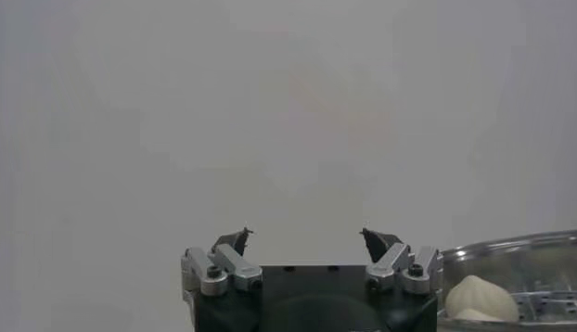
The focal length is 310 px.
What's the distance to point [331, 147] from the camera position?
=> 557 millimeters
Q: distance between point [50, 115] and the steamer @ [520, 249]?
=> 746 millimeters
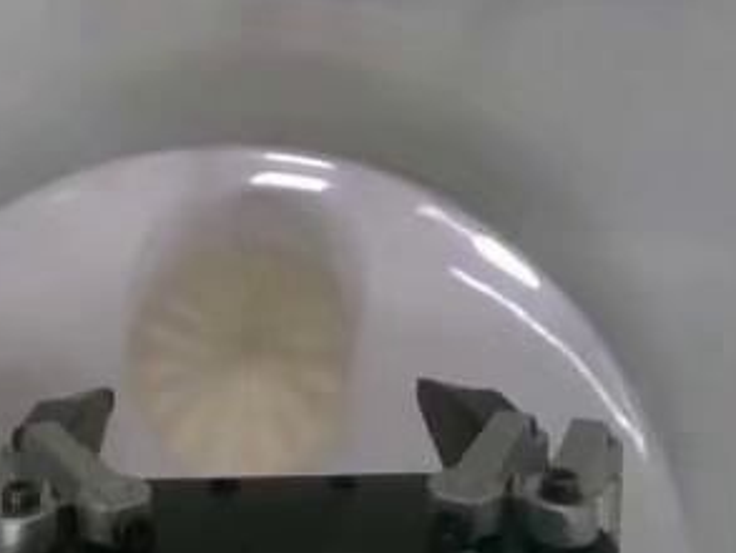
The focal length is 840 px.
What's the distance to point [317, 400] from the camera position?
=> 307 millimeters
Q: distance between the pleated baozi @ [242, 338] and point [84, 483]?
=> 151 millimeters
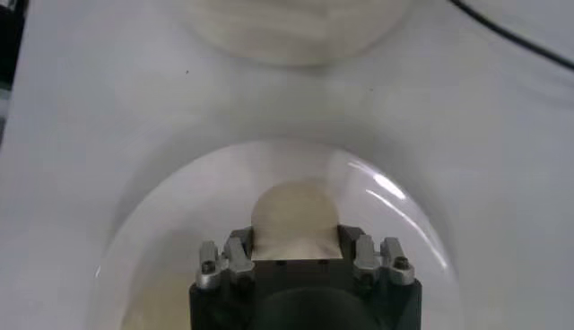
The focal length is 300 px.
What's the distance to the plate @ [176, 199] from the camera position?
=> 268 millimeters
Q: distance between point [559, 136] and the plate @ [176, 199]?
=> 405 millimeters
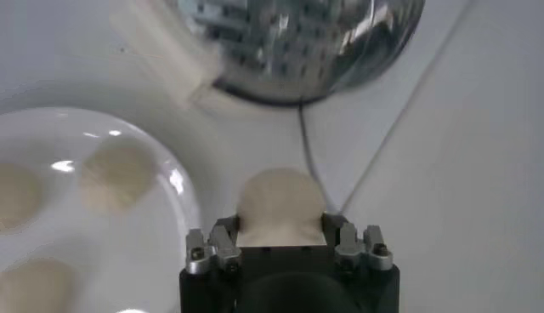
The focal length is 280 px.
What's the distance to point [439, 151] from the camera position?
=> 653 millimeters
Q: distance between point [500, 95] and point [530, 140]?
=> 195 millimeters
